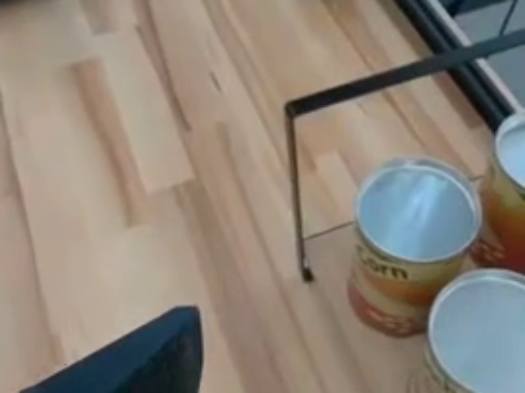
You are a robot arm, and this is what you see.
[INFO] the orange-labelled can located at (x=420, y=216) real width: 6 centimetres.
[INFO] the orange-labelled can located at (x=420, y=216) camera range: 34 centimetres.
